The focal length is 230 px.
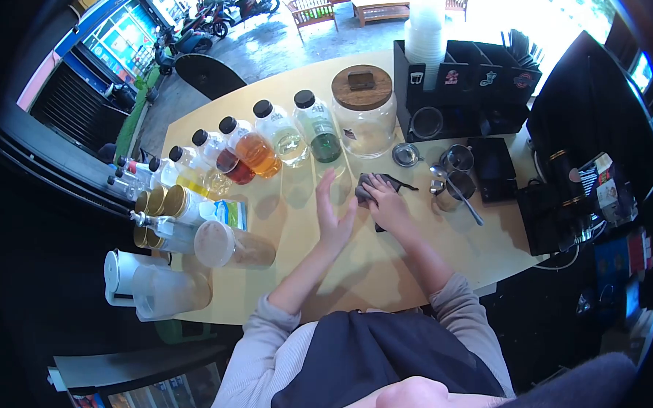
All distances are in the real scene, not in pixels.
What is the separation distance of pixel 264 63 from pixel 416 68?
3.261m

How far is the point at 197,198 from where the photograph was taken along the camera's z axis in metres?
0.535

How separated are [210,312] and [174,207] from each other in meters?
0.326

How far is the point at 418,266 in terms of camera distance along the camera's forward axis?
0.436m

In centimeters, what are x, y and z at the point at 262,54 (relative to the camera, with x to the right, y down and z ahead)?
(-105.0, -241.4, 293.4)

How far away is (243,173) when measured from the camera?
62.1 centimetres

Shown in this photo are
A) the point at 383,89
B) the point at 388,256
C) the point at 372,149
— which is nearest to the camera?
the point at 383,89

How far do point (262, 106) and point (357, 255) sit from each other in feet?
1.304

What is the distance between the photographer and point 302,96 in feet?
1.322

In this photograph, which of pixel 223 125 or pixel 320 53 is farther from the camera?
pixel 320 53

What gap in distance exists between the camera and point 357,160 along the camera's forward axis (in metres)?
0.585

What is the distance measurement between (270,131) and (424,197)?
16.77 inches

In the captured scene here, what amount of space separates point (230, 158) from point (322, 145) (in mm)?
268

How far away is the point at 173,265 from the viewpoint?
2.069 ft

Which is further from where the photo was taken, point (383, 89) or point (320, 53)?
point (320, 53)

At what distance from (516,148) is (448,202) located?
12.70 inches

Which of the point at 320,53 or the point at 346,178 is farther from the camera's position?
the point at 320,53

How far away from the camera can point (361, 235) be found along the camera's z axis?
53.4 cm

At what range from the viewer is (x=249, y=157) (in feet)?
1.861

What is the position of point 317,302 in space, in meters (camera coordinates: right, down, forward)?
(-0.023, 0.242, 0.516)

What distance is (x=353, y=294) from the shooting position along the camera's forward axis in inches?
19.42

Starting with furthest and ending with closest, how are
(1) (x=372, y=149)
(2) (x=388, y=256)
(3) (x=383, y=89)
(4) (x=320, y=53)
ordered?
1. (4) (x=320, y=53)
2. (1) (x=372, y=149)
3. (2) (x=388, y=256)
4. (3) (x=383, y=89)

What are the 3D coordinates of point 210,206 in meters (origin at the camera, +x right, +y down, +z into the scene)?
(-0.316, 0.006, 0.555)
